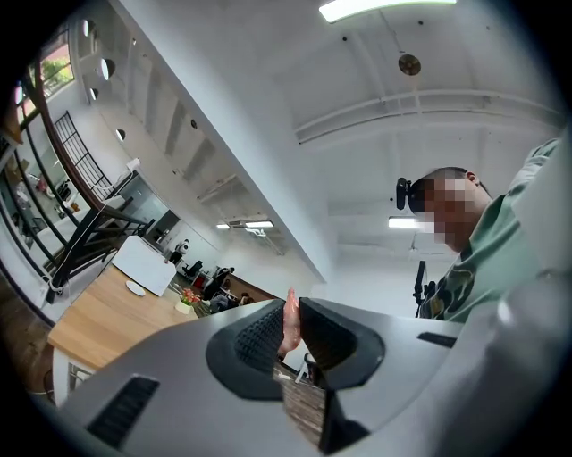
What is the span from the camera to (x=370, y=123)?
1.33m

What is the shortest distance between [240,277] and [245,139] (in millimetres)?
4817

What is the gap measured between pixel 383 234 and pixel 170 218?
27.118 feet

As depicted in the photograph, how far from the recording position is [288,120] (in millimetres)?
1797

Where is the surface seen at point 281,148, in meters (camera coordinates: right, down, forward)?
(-0.084, -1.191, 1.757)

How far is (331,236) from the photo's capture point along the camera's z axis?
302.9 cm

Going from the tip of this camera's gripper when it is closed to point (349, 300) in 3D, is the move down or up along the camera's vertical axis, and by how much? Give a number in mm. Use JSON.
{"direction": "down", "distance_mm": 1475}

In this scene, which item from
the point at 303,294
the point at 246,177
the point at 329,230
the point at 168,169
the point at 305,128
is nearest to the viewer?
the point at 246,177

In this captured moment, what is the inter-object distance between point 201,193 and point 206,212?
1.04 metres

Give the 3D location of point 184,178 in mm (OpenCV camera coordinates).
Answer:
(-4808, -2497, 5158)

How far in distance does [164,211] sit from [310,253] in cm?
701.2

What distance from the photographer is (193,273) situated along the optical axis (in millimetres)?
5211

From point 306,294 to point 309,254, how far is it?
5.288ft

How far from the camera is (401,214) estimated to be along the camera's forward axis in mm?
1940

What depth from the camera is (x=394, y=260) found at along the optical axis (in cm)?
261.6

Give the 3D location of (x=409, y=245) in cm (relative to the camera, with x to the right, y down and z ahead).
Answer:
(245.7, 27.4, 217.5)

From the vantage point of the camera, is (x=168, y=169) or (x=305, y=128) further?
(x=168, y=169)

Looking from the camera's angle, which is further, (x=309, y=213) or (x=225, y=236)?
(x=225, y=236)

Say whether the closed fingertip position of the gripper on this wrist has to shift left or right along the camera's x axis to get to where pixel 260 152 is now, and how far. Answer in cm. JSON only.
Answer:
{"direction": "left", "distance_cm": 33.8}

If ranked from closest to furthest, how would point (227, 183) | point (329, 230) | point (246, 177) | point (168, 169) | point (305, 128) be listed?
point (246, 177)
point (305, 128)
point (329, 230)
point (227, 183)
point (168, 169)

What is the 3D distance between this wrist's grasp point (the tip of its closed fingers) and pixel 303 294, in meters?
3.67

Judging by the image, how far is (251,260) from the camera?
530.2 cm

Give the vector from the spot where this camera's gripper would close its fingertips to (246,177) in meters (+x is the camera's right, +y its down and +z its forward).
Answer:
(-0.468, -0.656, 1.289)

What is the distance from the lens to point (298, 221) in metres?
2.07

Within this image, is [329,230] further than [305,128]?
Yes

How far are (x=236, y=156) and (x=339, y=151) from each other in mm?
1629

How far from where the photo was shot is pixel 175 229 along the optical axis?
5351 millimetres
